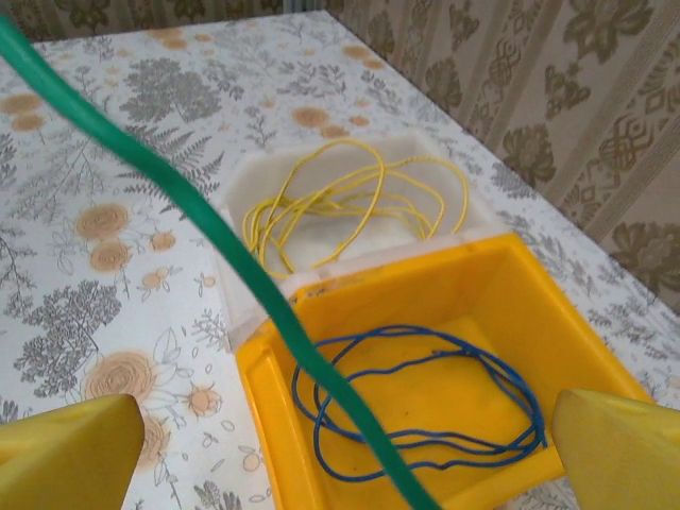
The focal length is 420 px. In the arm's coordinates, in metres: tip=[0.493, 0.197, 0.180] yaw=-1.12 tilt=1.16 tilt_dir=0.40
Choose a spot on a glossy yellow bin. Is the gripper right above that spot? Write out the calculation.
Glossy yellow bin: pixel (499, 320)
Spot straight below the gripper: below the image
Offset right in the image ≈ 0.118 m
Offset up in the image ≈ 0.110 m
Image right, in the arm's axes = (cos(yaw), sin(yaw)) = (cos(-1.12), sin(-1.12)) = (0.436, -0.900)
Image up, in the arm's axes = (-sin(yaw), cos(yaw)) = (0.900, 0.436)
Move = offset right · image right + offset up · image up = 0.118 · (0.436, -0.900) + 0.110 · (0.900, 0.436) = (0.150, -0.058) m
New position = tip + move = (0.493, 0.197) + (0.150, -0.058) = (0.643, 0.139) m
Distance to move = √(0.150² + (-0.058)²) = 0.161 m
Lined up (within 0.02 m)? 0.161 ≥ 0.02, so no
